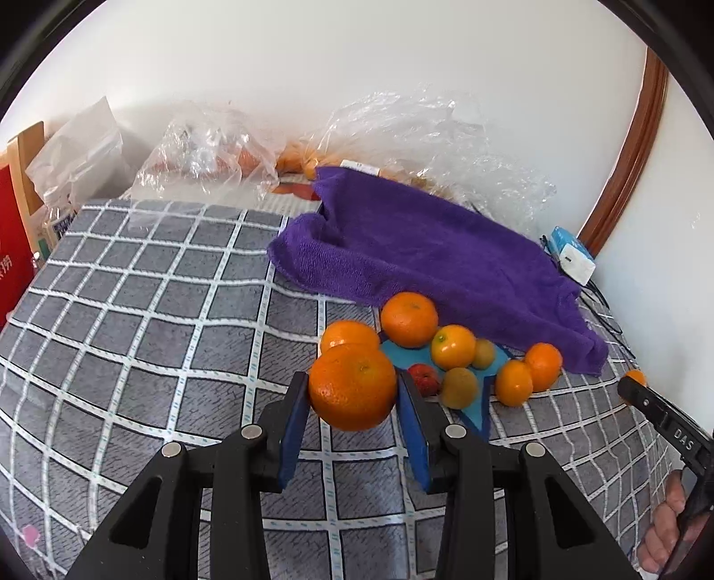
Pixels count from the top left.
farthest of the surface at column 258, row 135 and the surface at column 440, row 507 = The surface at column 258, row 135
the surface at column 292, row 247 depth value = 19.9 cm
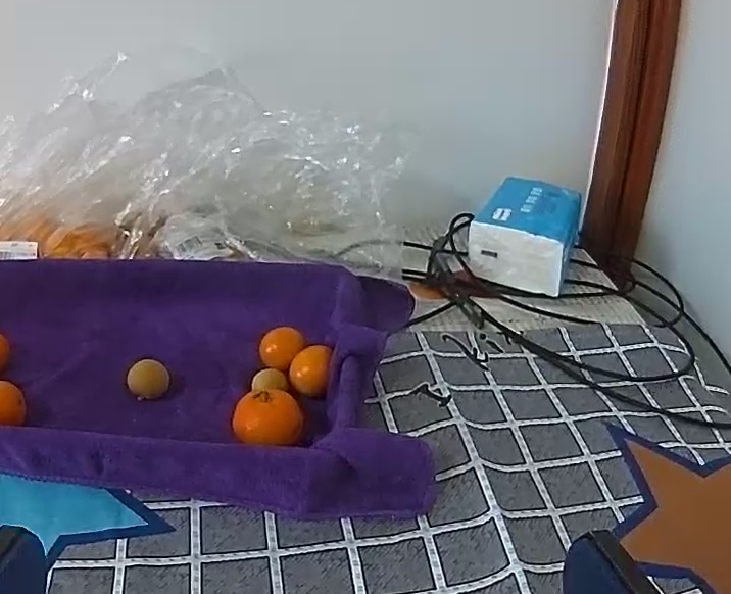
farthest of the surface at column 104, row 535 and the surface at column 119, row 11 = The surface at column 119, row 11
the surface at column 93, row 112 depth value = 53.2 cm
